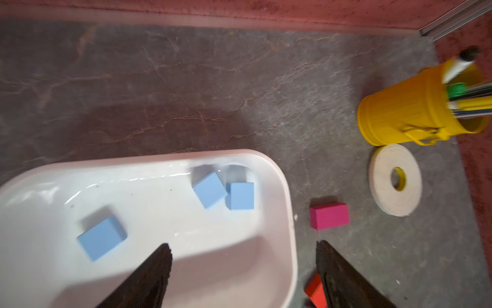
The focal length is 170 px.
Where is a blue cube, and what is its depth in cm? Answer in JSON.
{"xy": [239, 200], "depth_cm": 20.3}
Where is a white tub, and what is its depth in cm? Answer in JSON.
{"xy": [234, 259], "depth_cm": 22.2}
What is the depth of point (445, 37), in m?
0.42
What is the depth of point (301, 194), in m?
0.27
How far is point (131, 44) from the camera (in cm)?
21.7
